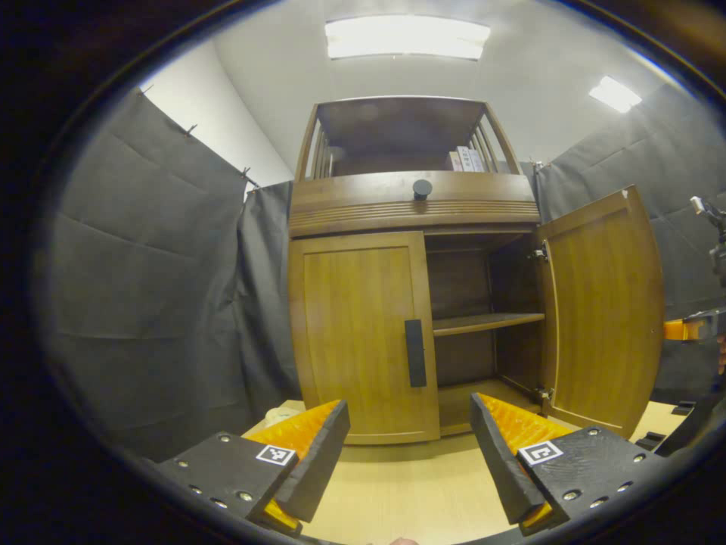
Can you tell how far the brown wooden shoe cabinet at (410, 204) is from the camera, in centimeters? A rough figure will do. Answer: 53
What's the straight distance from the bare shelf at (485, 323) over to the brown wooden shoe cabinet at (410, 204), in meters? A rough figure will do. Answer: 0.35
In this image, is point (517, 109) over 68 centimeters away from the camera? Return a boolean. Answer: true
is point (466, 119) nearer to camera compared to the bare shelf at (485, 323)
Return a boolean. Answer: false
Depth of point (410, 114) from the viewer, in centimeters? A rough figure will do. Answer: 78
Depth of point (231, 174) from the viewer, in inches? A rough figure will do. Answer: 61
